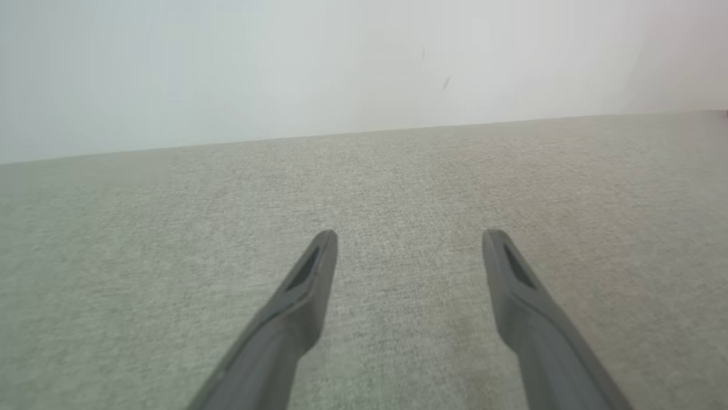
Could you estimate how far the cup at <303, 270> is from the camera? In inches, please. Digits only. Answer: Cup not visible.
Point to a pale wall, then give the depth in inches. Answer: <376, 44>, 18.3in
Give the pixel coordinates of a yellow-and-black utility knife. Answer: Not found.
